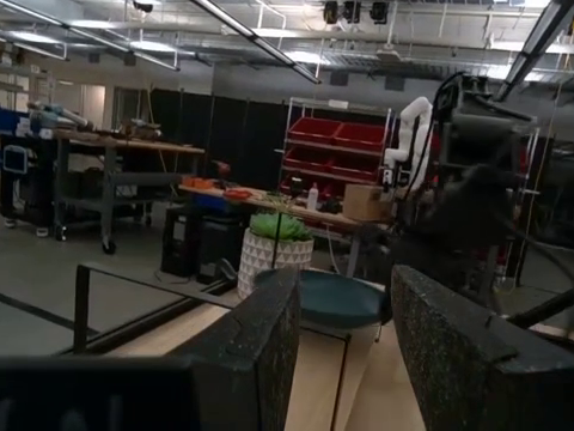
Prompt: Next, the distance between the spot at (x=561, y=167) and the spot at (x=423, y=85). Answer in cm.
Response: 184.7

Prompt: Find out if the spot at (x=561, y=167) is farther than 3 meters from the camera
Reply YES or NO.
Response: YES

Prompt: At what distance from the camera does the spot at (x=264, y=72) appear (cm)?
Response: 506.9

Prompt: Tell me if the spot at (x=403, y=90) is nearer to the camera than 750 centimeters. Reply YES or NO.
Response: YES

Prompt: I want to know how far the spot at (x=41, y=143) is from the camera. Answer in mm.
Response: 3842

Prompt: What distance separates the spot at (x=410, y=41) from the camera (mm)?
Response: 4125

